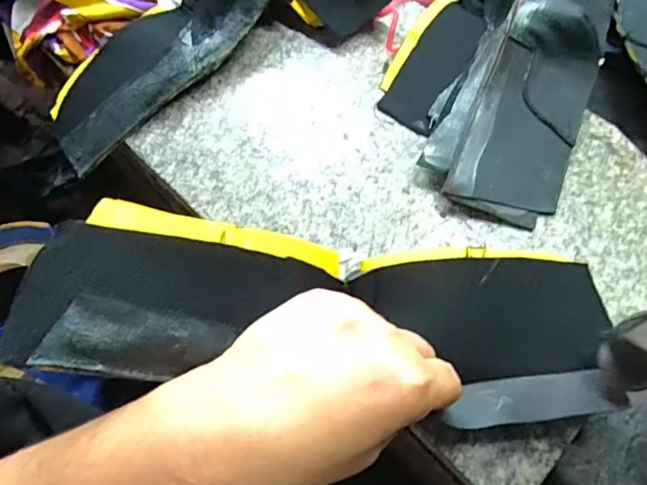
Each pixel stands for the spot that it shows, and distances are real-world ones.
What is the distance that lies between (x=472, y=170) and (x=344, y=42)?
16.6 cm

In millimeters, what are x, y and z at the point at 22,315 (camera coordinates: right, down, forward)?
(-116, 28, 192)

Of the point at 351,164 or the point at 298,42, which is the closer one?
the point at 351,164

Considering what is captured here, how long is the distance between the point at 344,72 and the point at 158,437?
0.308m

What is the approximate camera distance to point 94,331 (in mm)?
198

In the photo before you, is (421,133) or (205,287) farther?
(421,133)

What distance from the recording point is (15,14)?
440mm

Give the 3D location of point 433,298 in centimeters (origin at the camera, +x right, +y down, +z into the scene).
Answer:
(6.3, 3.2, 28.2)

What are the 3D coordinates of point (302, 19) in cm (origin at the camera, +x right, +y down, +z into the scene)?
(-1.8, -18.6, 41.1)

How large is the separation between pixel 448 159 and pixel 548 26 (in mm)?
131

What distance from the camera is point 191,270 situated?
232 millimetres

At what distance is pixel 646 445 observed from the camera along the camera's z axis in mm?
282

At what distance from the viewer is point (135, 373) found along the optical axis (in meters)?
0.209

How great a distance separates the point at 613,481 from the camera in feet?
0.898

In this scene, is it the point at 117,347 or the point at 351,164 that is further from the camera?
the point at 351,164

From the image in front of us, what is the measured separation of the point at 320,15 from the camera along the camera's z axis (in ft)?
1.328

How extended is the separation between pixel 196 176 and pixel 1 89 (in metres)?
1.479

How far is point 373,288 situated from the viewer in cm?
28.8

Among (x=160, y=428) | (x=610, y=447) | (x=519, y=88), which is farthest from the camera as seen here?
(x=519, y=88)

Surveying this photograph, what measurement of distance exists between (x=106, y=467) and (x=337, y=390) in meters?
0.090

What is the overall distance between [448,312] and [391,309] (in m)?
0.033

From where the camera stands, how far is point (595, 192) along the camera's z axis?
1.122ft

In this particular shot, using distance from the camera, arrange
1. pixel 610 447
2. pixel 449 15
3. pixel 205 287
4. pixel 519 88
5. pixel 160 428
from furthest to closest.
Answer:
pixel 449 15 → pixel 519 88 → pixel 610 447 → pixel 205 287 → pixel 160 428
